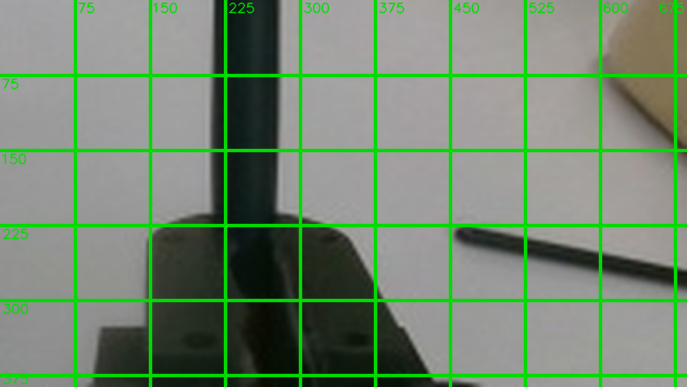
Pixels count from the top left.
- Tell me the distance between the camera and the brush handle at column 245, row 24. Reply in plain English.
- Somewhere near 88 mm.
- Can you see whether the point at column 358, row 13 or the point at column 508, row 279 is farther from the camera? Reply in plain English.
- The point at column 358, row 13 is further away.
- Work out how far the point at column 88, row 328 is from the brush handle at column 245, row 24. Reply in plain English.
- 151 mm or so.
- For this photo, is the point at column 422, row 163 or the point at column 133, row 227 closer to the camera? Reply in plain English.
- The point at column 133, row 227, I think.
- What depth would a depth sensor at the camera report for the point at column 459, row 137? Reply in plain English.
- About 318 mm from the camera.
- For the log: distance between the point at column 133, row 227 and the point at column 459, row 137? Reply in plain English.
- It's about 133 mm.
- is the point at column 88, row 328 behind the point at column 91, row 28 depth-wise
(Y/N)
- N
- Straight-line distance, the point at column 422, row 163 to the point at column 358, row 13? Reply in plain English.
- Close to 79 mm.
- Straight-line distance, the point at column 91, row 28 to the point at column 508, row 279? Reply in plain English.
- roughly 169 mm
